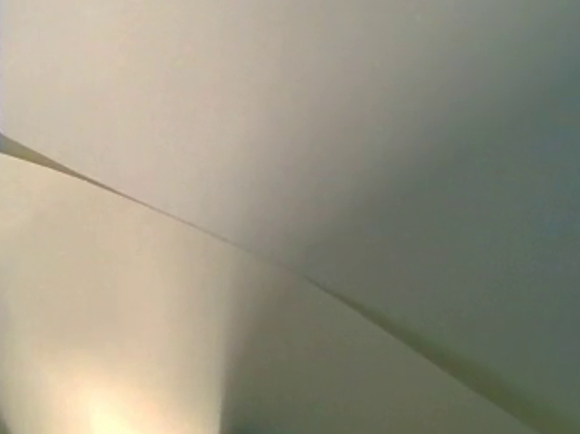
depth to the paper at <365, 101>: 6.7 cm.
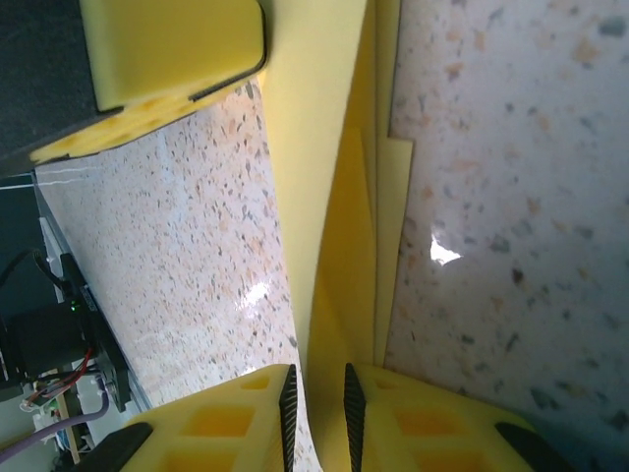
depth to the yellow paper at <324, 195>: 8.7 cm.
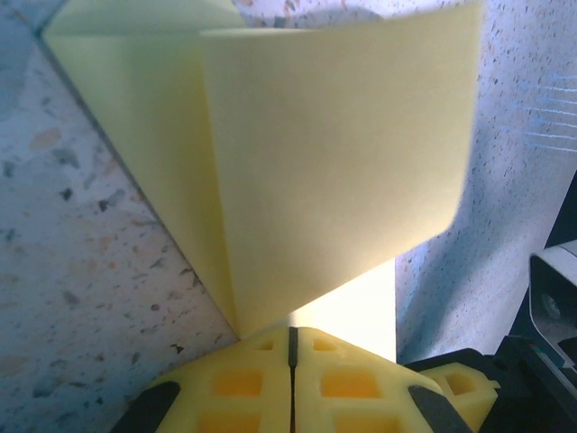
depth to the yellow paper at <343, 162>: 8.2 cm.
